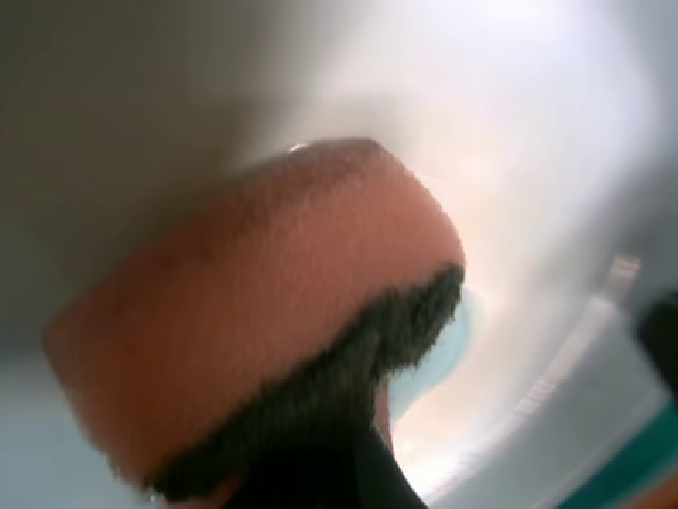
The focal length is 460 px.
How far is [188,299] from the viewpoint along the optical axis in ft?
0.21

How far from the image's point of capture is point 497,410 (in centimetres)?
13.4

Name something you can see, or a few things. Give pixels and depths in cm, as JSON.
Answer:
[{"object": "orange sponge", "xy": [252, 306], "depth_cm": 6.4}]

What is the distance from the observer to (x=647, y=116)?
92mm

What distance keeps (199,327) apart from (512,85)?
64 millimetres

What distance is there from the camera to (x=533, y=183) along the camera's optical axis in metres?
0.09

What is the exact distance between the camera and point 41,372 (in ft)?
0.24

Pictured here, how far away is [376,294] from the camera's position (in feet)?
0.23

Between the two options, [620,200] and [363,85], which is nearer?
[363,85]

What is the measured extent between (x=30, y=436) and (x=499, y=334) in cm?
10.2

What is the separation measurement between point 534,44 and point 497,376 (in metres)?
0.09

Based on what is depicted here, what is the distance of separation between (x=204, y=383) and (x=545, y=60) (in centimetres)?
7.5

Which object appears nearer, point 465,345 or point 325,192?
point 325,192

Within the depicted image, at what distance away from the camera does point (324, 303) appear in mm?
66

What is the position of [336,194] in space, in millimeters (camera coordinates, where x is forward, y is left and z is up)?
(68, 0, 9)

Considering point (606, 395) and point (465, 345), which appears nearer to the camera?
point (465, 345)

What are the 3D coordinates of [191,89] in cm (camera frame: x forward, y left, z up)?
(6.0, 1.9, 2.2)

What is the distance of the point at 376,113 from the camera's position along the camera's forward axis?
72 millimetres
